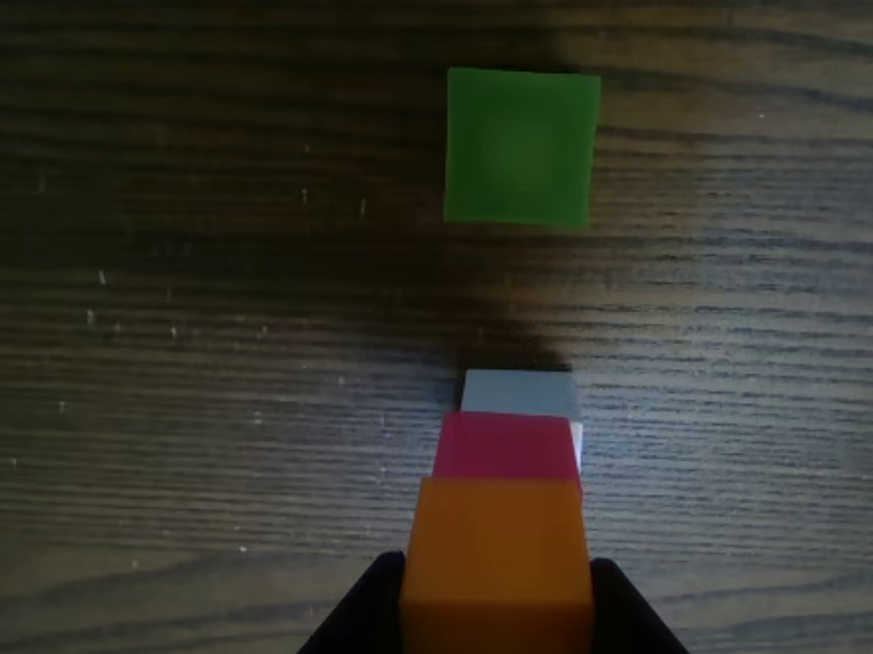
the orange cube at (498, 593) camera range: 8.2 cm
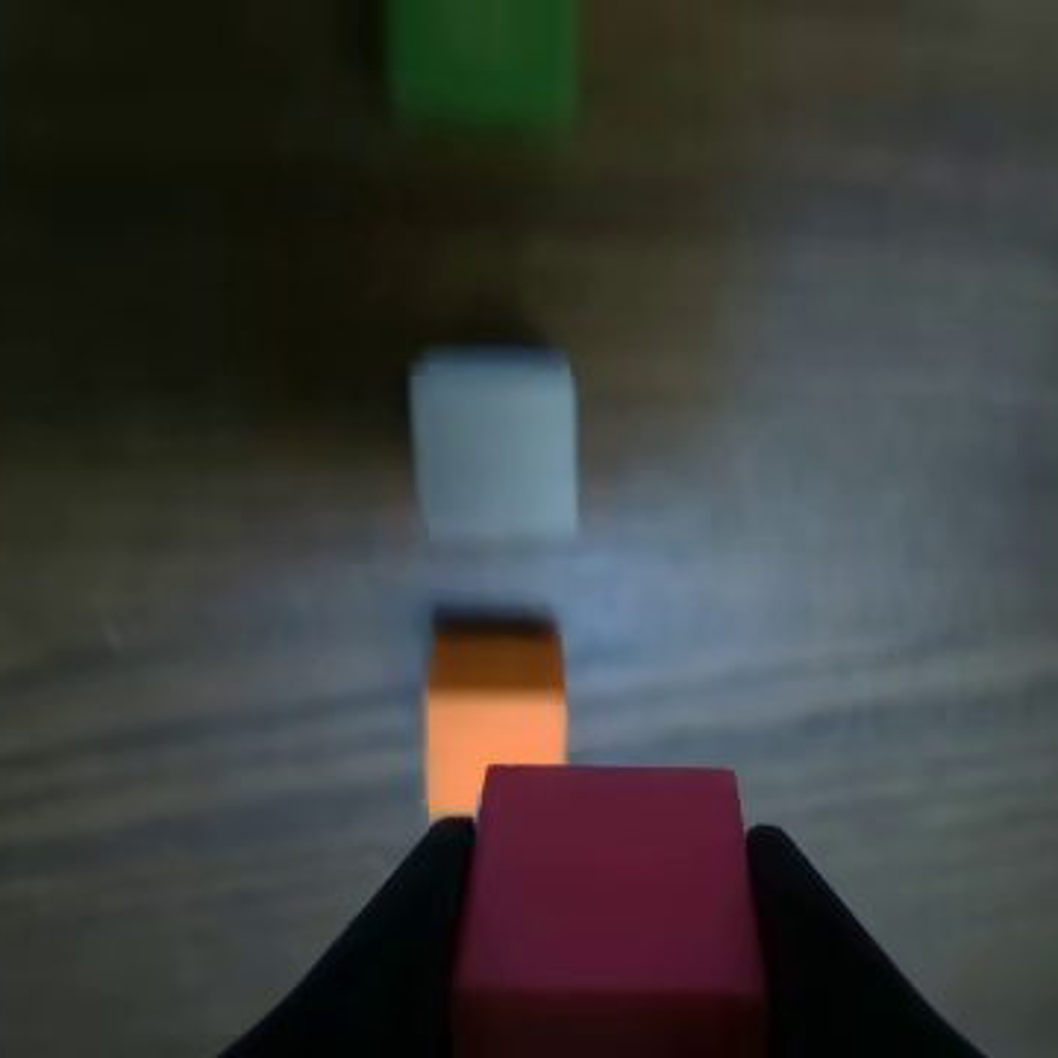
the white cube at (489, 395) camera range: 16.3 cm
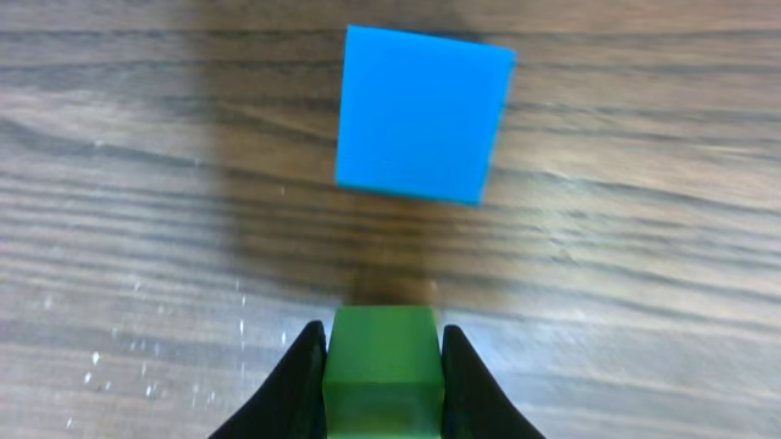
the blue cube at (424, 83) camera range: 6.8 cm
